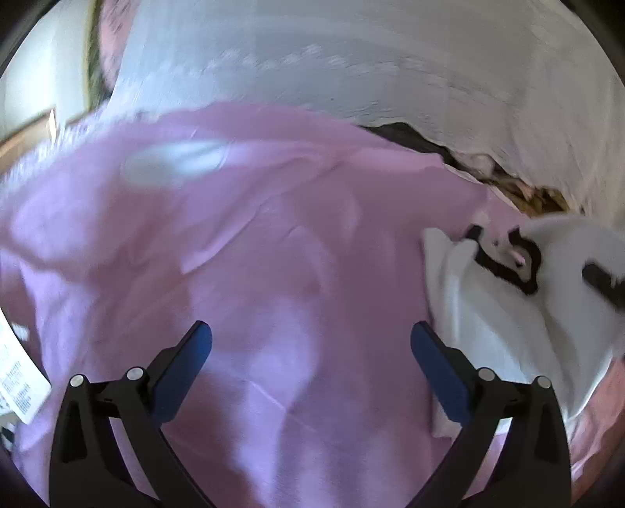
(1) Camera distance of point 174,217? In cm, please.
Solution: ~19.2 cm
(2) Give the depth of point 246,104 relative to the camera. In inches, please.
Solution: ~17.2 in
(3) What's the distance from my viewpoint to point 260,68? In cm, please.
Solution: ~45.5 cm
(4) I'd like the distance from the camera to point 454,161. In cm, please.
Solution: ~47.4 cm
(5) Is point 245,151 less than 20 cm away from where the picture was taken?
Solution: no
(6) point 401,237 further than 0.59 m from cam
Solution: no
